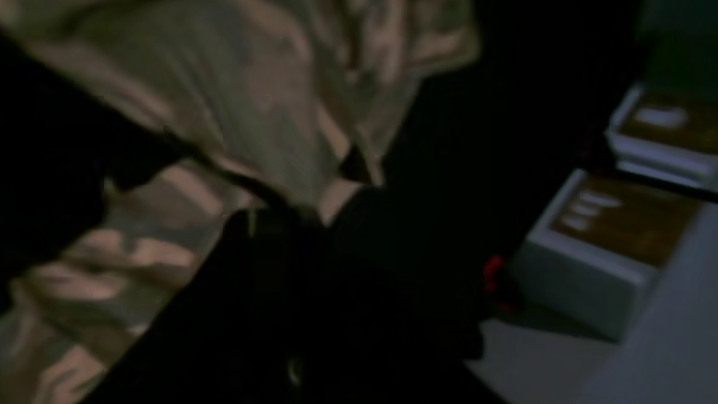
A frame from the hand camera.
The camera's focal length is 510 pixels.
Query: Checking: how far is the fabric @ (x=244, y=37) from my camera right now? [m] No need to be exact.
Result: 0.20 m.
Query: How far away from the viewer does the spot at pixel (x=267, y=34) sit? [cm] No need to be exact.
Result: 21 cm.
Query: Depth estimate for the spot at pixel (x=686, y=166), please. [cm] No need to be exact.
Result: 151 cm.
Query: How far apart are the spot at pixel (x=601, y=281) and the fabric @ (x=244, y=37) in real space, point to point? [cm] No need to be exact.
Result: 147 cm.
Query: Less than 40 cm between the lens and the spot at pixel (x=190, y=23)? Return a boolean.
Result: True
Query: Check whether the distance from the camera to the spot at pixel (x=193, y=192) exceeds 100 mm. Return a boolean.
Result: True
